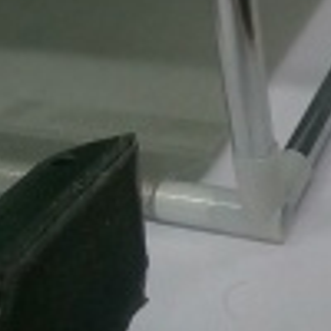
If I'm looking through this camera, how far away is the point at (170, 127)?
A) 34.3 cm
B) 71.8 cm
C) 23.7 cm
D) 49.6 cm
C
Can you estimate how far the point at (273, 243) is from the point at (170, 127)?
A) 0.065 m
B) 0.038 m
A
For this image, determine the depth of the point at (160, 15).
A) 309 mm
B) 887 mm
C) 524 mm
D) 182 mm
A
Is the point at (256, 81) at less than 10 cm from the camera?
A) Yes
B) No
B
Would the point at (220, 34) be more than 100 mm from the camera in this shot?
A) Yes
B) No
A
